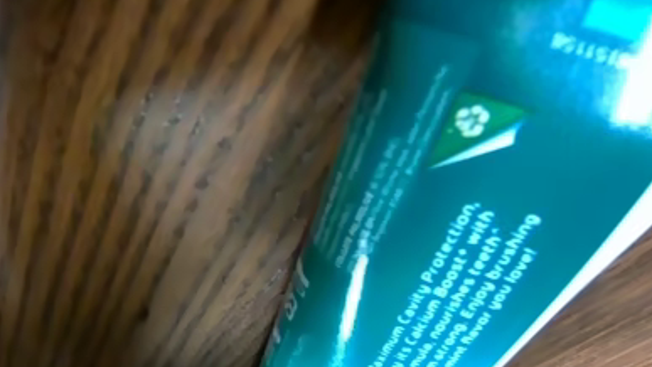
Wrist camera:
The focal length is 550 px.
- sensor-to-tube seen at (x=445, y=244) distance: 45 millimeters
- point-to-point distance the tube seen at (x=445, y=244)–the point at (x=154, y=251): 34 millimeters
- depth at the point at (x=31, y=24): 41 millimeters
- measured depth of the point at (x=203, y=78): 47 millimeters
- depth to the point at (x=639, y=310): 81 millimeters
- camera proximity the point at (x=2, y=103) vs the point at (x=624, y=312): the point at (x=2, y=103)
